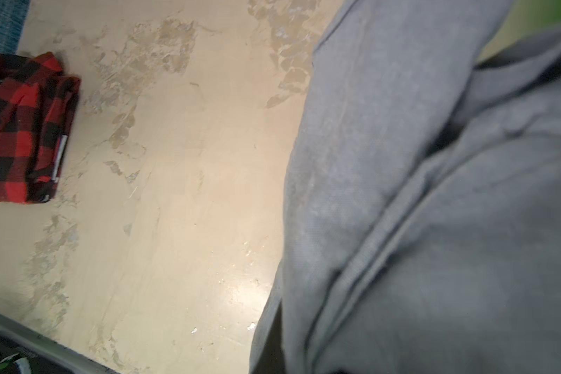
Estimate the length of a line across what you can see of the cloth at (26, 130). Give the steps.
Real size ~ 23.0 cm
Opposite edges: (26, 58), (26, 202)
Size in pixels = 202 - 58 = 144 px
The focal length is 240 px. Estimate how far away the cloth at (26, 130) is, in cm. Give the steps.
Distance = focal length * real size / size in pixels = 240 * 23.0 / 144 = 38.3 cm
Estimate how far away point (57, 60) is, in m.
0.434
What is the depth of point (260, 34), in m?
0.329
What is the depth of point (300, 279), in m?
0.090
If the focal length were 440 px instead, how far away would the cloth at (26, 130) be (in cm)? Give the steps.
Distance = focal length * real size / size in pixels = 440 * 23.0 / 144 = 70.3 cm
